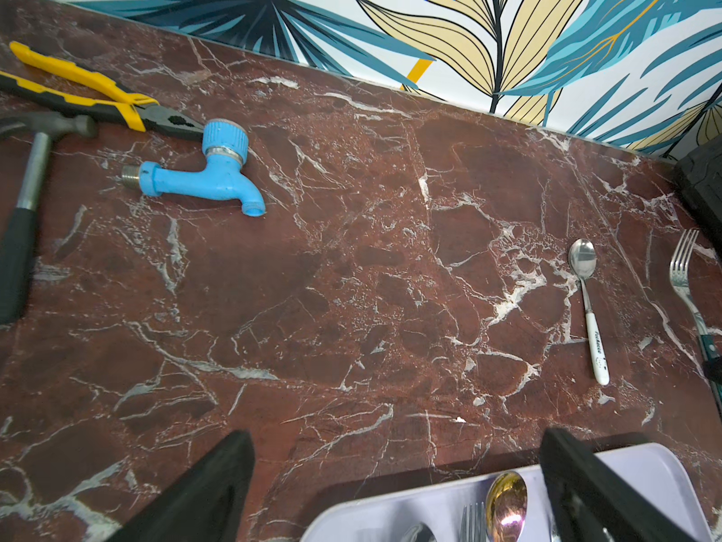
Query: sideways and vertical correction to aim the gripper at the blue plastic tap? (Unit: cm) No need to be exact.
Result: left: 16, up: 3
